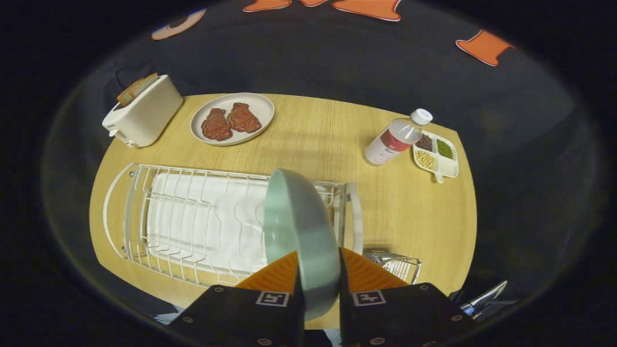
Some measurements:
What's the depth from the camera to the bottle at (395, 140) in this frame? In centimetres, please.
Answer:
29.5 cm.
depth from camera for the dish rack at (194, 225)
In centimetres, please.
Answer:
30.8 cm.
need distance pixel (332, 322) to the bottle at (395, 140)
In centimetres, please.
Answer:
41.7 cm.
